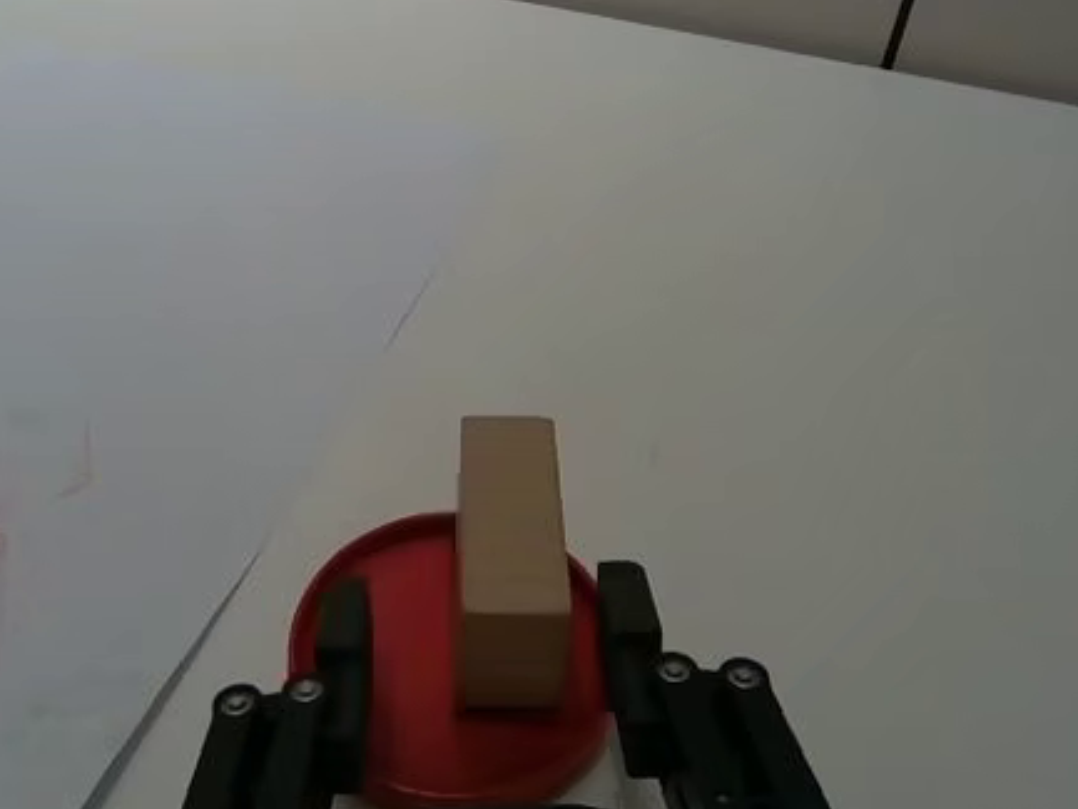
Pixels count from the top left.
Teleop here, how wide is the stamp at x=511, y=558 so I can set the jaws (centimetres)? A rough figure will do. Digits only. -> 2
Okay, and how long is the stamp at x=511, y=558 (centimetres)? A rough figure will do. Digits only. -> 5
